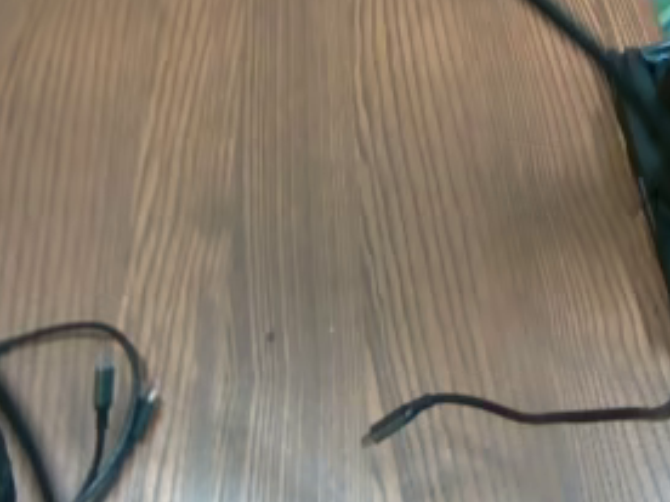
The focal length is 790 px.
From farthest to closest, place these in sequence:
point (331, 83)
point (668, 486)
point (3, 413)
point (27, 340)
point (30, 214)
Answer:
point (331, 83) > point (30, 214) > point (27, 340) > point (3, 413) > point (668, 486)

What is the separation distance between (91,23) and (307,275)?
0.317 meters

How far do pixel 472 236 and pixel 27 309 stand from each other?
305 mm

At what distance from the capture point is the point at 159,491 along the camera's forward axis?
48.6cm

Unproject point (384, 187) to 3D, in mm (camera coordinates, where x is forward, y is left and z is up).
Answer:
(579, -37, 47)

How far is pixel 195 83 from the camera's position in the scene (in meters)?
0.643

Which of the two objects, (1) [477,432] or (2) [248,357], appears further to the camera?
(2) [248,357]

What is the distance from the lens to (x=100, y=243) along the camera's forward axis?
0.575 meters

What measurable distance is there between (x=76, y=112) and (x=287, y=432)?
31.4 centimetres

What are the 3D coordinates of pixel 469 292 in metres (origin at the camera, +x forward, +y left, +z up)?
(0.532, -0.092, -0.027)

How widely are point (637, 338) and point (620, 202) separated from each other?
0.105m

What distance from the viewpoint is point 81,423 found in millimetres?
511

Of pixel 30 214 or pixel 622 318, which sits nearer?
pixel 622 318

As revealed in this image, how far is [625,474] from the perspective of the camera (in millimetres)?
465

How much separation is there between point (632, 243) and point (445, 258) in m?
0.132

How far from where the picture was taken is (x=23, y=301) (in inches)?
21.93

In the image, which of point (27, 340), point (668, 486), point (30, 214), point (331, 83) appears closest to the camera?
point (668, 486)

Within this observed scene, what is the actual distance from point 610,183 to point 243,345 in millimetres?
285

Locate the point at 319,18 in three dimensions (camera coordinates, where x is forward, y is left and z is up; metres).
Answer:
(0.669, 0.013, 0.200)

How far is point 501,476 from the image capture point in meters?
0.471

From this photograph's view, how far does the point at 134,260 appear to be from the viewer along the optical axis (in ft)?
1.856

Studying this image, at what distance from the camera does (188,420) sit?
0.506 meters
